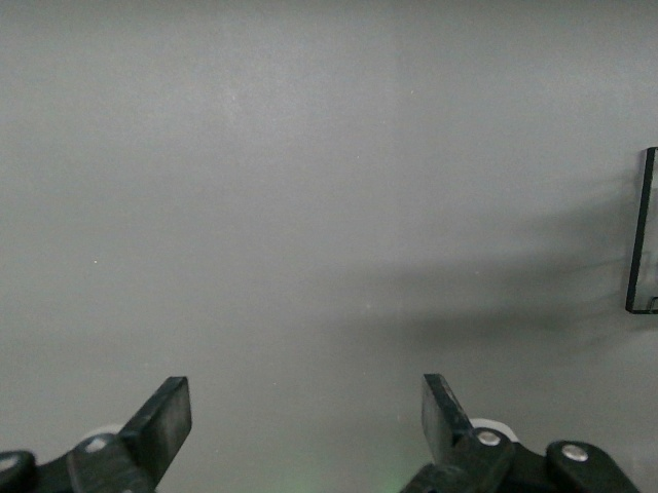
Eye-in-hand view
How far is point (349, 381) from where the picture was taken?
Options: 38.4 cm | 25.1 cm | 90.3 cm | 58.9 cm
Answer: 58.9 cm
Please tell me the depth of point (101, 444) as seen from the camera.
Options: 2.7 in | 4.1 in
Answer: 4.1 in
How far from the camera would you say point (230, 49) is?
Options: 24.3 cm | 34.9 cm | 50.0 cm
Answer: 50.0 cm
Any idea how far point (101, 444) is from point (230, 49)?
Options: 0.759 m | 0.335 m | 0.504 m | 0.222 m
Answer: 0.504 m
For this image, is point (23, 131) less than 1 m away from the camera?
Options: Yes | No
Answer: Yes
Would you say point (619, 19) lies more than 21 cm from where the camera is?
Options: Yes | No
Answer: Yes
